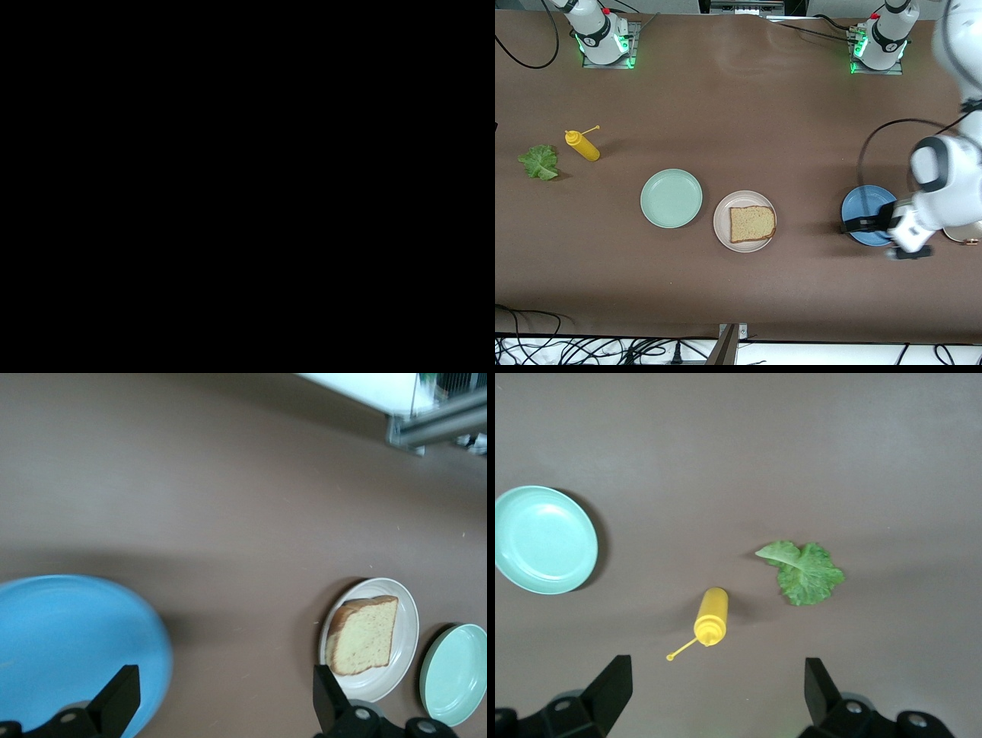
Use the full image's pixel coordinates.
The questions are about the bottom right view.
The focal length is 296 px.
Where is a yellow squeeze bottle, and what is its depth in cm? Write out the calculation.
Pixel: (709, 616)
Edges: (694, 623), (721, 640)
Apparent span = √((721 - 694)² + (640 - 623)²) = 32 px
Actual span ≈ 4.7 cm
Distance = focal length × actual span / apparent span = 296 × 4.7 / 32 = 43.5 cm
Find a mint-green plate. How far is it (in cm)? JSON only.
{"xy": [544, 541], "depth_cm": 54.3}
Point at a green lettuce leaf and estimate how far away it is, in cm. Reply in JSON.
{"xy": [803, 572], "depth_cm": 53.9}
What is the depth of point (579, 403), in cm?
49.5
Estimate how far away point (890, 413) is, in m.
0.496
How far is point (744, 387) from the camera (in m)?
0.488
